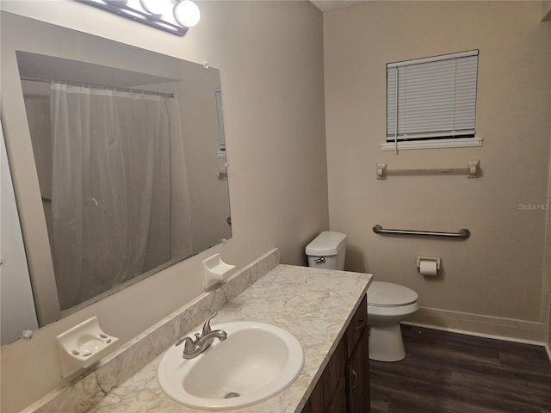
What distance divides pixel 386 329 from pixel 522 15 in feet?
7.13

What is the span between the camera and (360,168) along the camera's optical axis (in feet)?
9.27

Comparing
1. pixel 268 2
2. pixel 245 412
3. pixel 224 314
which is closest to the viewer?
pixel 245 412

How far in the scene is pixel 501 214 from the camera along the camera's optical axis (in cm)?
245

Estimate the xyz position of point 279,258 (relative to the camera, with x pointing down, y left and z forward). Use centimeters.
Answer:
(30, -2, 206)

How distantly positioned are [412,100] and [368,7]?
755mm

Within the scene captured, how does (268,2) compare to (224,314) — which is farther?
(268,2)

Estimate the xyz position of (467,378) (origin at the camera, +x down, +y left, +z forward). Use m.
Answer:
(1.07, -1.19, 2.19)

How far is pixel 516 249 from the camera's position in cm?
246

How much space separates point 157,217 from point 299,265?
50.8 inches

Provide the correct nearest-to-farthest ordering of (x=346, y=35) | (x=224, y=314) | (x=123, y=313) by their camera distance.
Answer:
(x=123, y=313), (x=224, y=314), (x=346, y=35)

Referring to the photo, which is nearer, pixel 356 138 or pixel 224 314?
pixel 224 314

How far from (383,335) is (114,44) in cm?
227

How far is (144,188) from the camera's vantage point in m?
1.21

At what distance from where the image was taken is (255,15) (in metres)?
1.81

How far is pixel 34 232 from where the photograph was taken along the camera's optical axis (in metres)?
0.88

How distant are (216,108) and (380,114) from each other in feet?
5.19

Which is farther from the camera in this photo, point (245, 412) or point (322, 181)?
point (322, 181)

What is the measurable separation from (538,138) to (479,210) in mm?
571

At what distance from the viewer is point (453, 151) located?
2.50 meters

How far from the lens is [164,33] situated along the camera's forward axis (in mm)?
1265

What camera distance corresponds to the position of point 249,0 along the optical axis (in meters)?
1.74

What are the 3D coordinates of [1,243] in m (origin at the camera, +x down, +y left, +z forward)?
(0.09, 0.63, 0.81)
